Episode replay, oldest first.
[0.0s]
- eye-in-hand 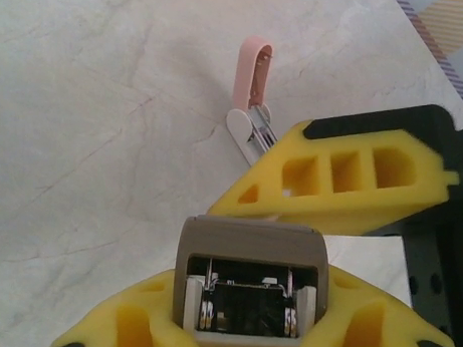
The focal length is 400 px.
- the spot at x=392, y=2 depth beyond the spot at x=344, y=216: 18.3 inches.
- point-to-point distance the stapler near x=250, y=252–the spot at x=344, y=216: 1.7 inches.
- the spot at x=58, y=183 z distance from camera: 9.3 inches.
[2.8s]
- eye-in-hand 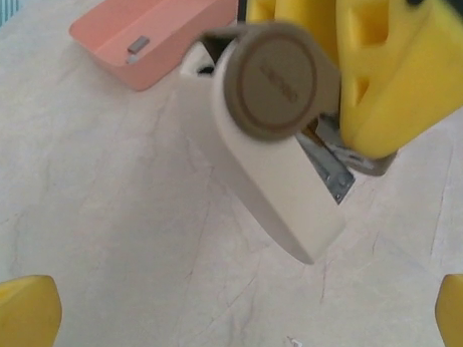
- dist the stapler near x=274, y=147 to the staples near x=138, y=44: 16.8 inches.
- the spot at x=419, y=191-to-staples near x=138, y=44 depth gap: 6.6 inches.
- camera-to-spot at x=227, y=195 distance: 13.3 inches.
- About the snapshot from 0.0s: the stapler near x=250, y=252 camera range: 3.0 inches.
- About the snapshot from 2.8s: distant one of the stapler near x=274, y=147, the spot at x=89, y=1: The spot at x=89, y=1.
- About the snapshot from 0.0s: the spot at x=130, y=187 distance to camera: 10.2 inches.
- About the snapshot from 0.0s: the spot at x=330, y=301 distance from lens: 3.0 inches.
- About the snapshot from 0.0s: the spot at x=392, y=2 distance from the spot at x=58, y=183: 21.7 inches.
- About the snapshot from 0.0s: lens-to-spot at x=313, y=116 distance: 15.1 inches.
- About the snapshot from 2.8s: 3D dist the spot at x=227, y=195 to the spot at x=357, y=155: 9.2 inches.
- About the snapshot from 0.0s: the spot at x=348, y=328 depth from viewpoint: 2.7 inches.
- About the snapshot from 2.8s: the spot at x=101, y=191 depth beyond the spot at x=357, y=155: 10.2 inches.
